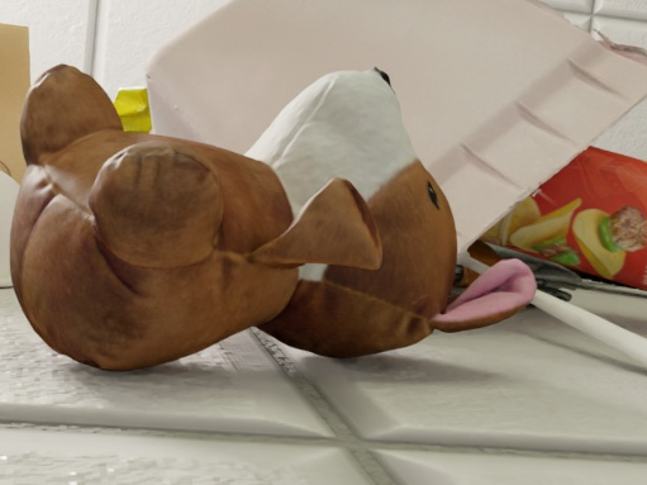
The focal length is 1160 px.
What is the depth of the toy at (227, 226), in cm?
44.3
